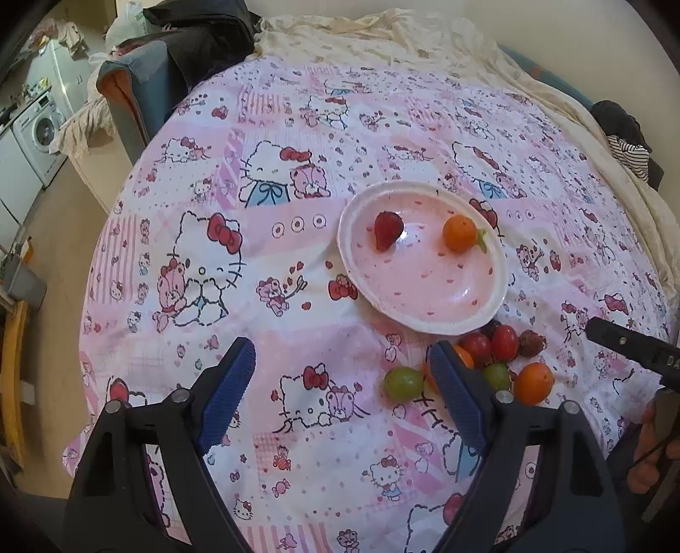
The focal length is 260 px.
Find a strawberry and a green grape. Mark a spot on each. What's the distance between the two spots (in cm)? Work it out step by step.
Strawberry: at (386, 228), depth ~ 27.0 cm
Green grape: at (403, 383), depth ~ 19.4 cm
Gap in the image plane ~ 13.5 cm
Depth gap = 27.0 - 19.4 = 7.6 cm
Distance = sqrt(gap in the image plane**2 + depth gap**2) = sqrt(13.5**2 + 7.6**2) = 15.5 cm
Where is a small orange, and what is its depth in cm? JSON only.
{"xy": [459, 233], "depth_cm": 27.4}
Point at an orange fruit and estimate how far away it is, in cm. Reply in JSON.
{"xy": [533, 383], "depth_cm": 18.3}
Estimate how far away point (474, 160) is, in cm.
37.4
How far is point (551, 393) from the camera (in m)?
0.193
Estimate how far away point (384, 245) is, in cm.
27.6
